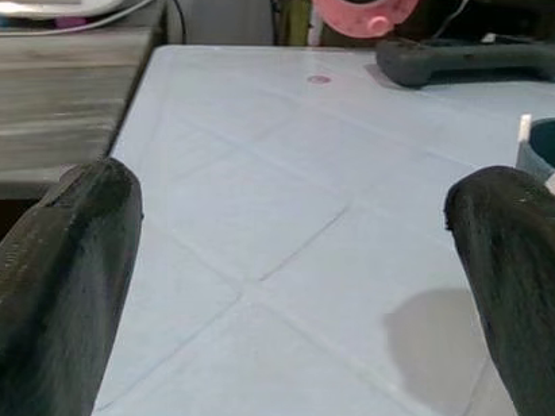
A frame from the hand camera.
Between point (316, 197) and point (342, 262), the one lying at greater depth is point (316, 197).
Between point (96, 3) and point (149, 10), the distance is 113mm.
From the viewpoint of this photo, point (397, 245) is 311mm away.
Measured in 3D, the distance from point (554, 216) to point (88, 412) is 70mm.
